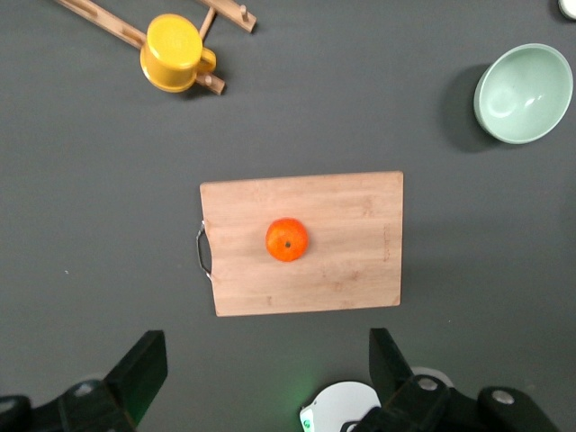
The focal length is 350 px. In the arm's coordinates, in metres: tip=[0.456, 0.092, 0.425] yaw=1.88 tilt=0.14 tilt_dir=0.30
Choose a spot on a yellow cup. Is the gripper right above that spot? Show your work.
Yellow cup: pixel (173, 53)
Spot straight below the gripper: (284, 201)
Gap right in the picture ≈ -0.128 m
Gap up in the picture ≈ 0.203 m
Picture right, in the arm's axes = (cos(yaw), sin(yaw)) = (cos(1.88), sin(1.88)) = (-0.304, 0.953)
Picture up, in the arm's axes = (-sin(yaw), cos(yaw)) = (-0.953, -0.304)
Move = gap right × picture right + gap up × picture up = -0.128 × (-0.304, 0.953) + 0.203 × (-0.953, -0.304) = (-0.155, -0.184) m
New position = tip + move = (0.456, 0.092) + (-0.155, -0.184) = (0.301, -0.092) m
Distance to move = √((-0.155)² + (-0.184)²) = 0.241 m
Lined up (within 0.02 m)? 0.241 ≥ 0.02, so no
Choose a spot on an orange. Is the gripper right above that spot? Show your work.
Orange: pixel (286, 236)
Spot straight below the gripper: (284, 201)
Gap right in the picture ≈ 0.003 m
Gap up in the picture ≈ -0.045 m
Picture right, in the arm's axes = (cos(yaw), sin(yaw)) = (cos(1.88), sin(1.88)) = (-0.304, 0.953)
Picture up, in the arm's axes = (-sin(yaw), cos(yaw)) = (-0.953, -0.304)
Move = gap right × picture right + gap up × picture up = 0.003 × (-0.304, 0.953) + (-0.045) × (-0.953, -0.304) = (0.042, 0.017) m
New position = tip + move = (0.456, 0.092) + (0.042, 0.017) = (0.498, 0.109) m
Distance to move = √(0.042² + 0.017²) = 0.045 m
Lined up (within 0.02 m)? 0.045 ≥ 0.02, so no
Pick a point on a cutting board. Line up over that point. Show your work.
Cutting board: pixel (348, 269)
Spot straight below the gripper: (284, 201)
Gap right in the picture ≈ 0.108 m
Gap up in the picture ≈ -0.123 m
Picture right, in the arm's axes = (cos(yaw), sin(yaw)) = (cos(1.88), sin(1.88)) = (-0.304, 0.953)
Picture up, in the arm's axes = (-sin(yaw), cos(yaw)) = (-0.953, -0.304)
Move = gap right × picture right + gap up × picture up = 0.108 × (-0.304, 0.953) + (-0.123) × (-0.953, -0.304) = (0.084, 0.140) m
New position = tip + move = (0.456, 0.092) + (0.084, 0.140) = (0.540, 0.232) m
Distance to move = √(0.084² + 0.140²) = 0.163 m
Lined up before the move (within 0.02 m)? 0.163 ≥ 0.02, so no
